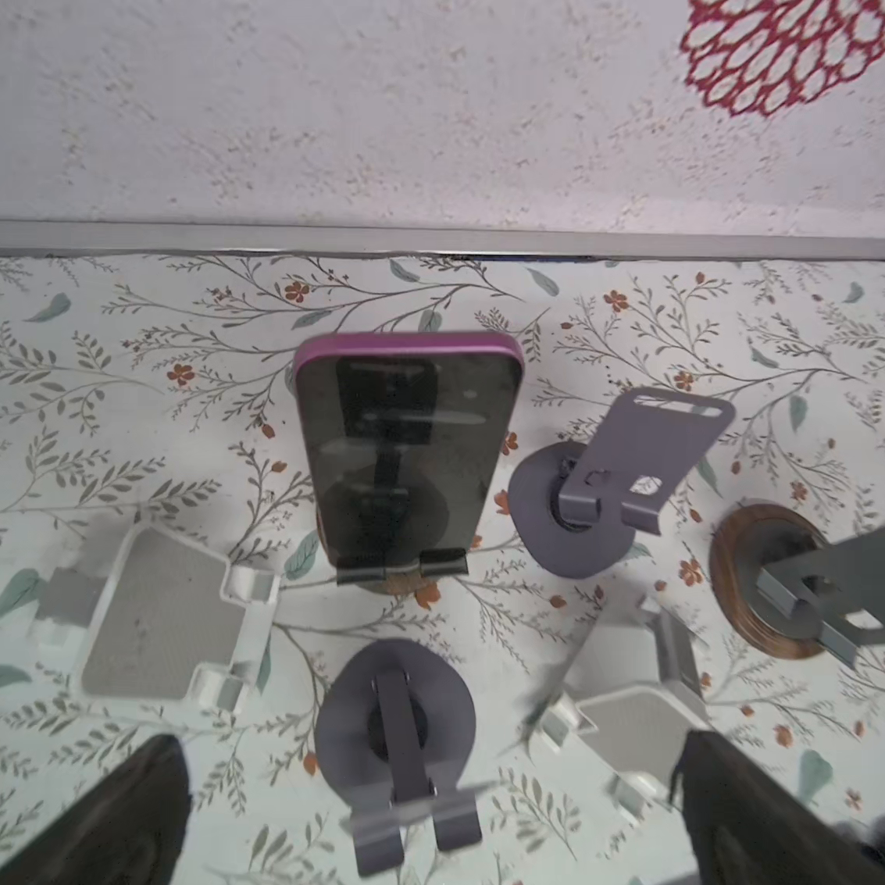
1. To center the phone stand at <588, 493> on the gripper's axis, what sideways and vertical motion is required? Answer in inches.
Right 3.2in / down 2.1in.
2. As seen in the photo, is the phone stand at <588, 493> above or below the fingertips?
Above.
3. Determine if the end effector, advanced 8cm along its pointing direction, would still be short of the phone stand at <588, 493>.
Yep.
